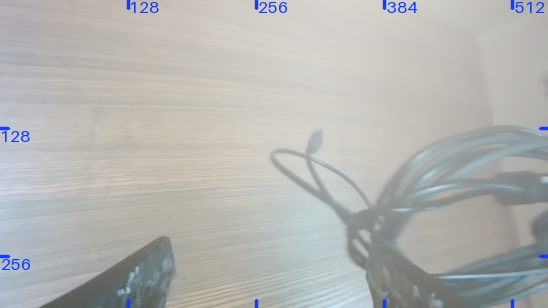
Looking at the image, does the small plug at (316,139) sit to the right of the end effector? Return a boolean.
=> True
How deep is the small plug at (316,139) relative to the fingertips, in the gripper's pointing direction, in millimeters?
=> 358mm
